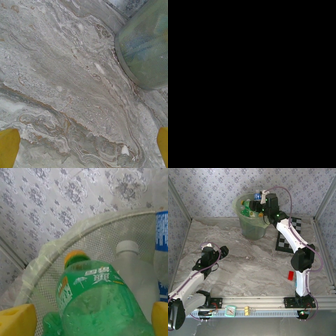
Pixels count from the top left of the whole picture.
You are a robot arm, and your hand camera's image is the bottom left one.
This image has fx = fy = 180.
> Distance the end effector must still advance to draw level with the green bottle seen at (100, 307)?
18mm
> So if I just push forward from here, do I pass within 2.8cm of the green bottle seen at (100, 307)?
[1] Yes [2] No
1
